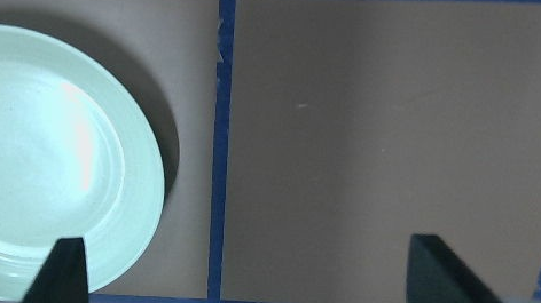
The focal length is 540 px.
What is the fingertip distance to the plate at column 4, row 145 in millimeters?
roughly 244mm

